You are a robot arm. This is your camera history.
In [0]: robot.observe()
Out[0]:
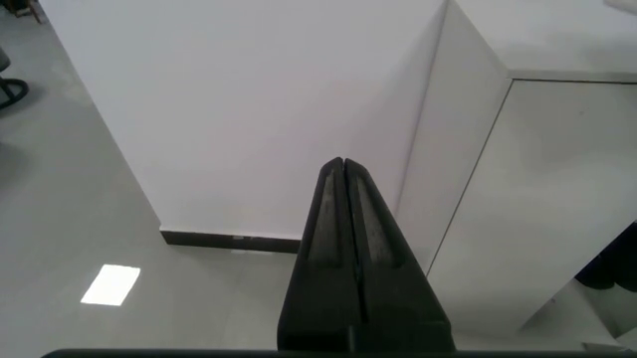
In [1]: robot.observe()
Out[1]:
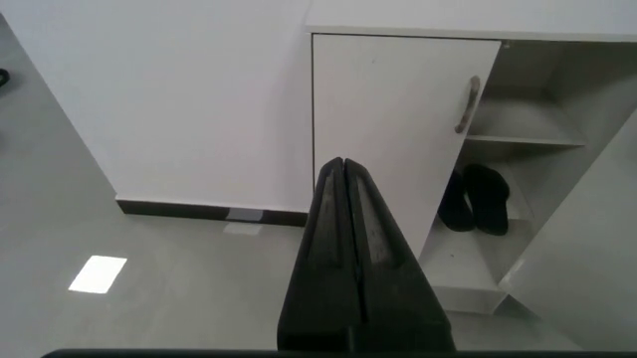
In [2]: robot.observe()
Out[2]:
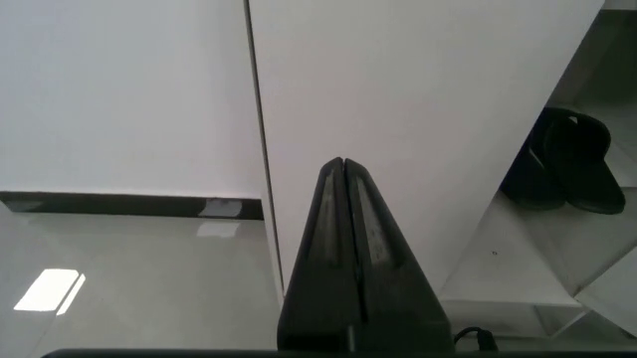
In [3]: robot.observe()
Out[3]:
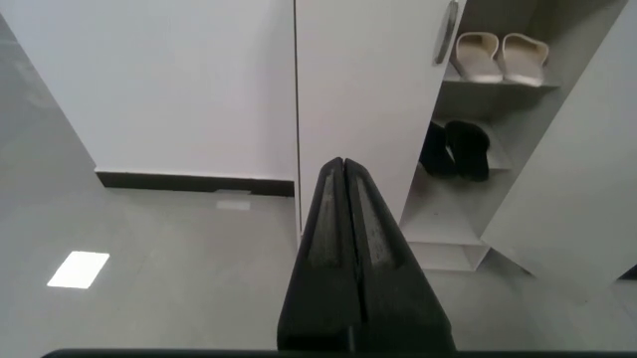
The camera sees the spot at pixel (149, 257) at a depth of 92.3 cm.
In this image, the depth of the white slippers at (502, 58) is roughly 62.5 cm.
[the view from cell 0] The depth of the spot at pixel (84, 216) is 110.9 cm.
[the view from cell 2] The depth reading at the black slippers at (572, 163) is 42.4 cm.
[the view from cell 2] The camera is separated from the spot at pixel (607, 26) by 50.3 cm.
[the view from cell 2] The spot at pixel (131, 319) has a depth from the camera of 62.3 cm.
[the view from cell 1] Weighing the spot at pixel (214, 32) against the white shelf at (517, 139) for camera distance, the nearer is the white shelf at (517, 139).
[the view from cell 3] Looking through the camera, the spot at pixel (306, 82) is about 57.8 cm away.
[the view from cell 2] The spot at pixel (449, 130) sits 32.1 cm from the camera.
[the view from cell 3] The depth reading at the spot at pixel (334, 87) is 58.3 cm.
